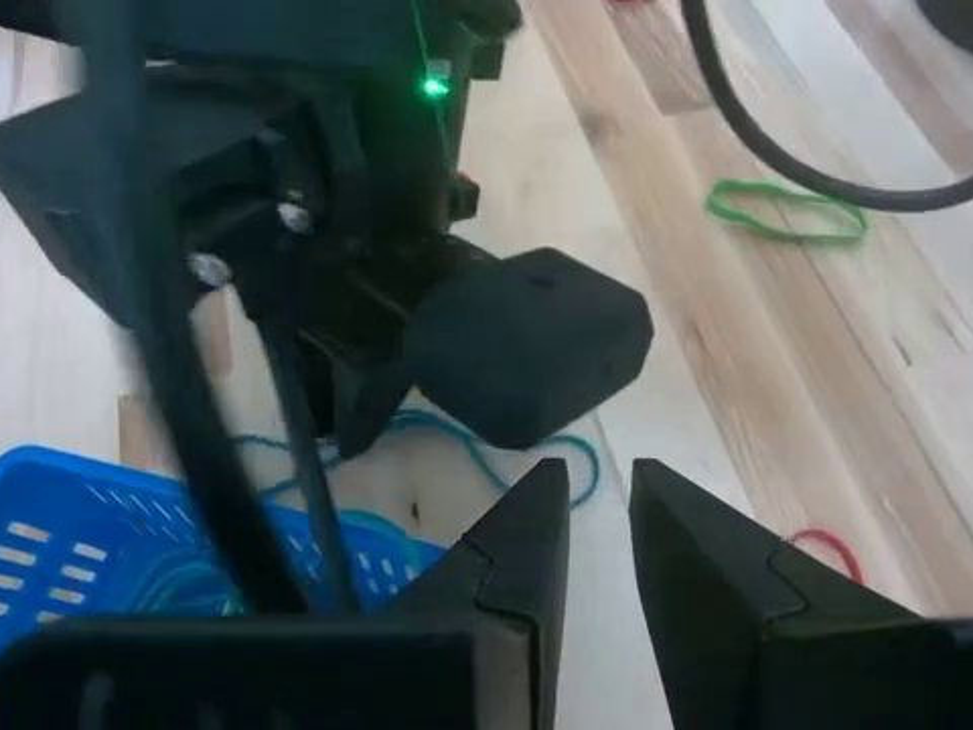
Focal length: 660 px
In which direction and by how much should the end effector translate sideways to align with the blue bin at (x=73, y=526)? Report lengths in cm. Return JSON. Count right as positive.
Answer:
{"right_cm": -15.6}
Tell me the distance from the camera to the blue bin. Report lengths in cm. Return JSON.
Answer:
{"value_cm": 20.4}
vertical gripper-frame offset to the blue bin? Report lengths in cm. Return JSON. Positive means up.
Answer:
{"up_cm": -6.1}
